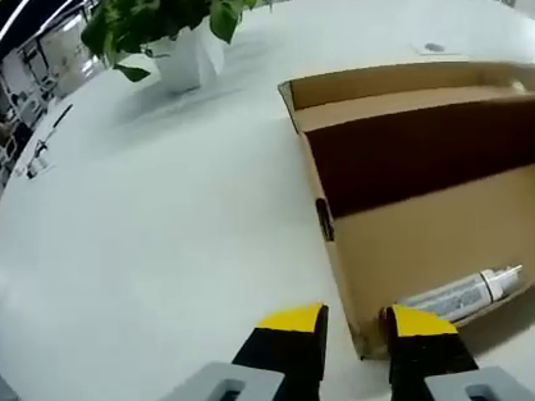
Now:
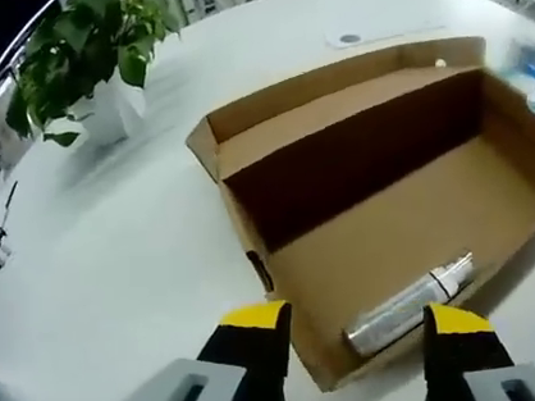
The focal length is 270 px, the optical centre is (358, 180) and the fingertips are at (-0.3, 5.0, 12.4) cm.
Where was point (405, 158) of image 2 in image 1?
[471, 165]
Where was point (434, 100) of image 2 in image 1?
[507, 118]
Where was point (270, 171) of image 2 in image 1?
[347, 140]
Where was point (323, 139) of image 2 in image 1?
[402, 123]
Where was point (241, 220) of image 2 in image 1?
[315, 171]
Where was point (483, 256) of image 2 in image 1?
[528, 271]
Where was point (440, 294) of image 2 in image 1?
[486, 296]
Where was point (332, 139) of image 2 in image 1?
[409, 127]
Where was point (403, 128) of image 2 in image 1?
[478, 135]
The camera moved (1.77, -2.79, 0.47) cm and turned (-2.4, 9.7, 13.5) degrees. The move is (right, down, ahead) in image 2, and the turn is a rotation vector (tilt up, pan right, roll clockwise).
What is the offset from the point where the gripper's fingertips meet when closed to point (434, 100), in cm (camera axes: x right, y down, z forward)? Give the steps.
Same point in image 1: (507, 118)
Lens distortion: too large to triangulate
Depth ≈ 25.3 cm
Right of the camera ≈ 7.6 cm
Down from the camera ≈ -8.0 cm
From the fingertips = (right, down, depth) - fingertips = (7.6, -8.0, 25.3) - (-0.3, 5.0, 12.4) = (7.9, -13.0, 12.9) cm
Between the fingers? no
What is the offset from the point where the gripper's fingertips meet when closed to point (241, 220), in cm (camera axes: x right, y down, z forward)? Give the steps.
Same point in image 1: (315, 171)
Lens distortion: too large to triangulate
Depth ≈ 16.3 cm
Right of the camera ≈ -7.6 cm
Down from the camera ≈ 2.6 cm
From the fingertips = (right, down, depth) - fingertips = (-7.6, 2.6, 16.3) - (-0.3, 5.0, 12.4) = (-7.3, -2.4, 3.9) cm
Between the fingers? no
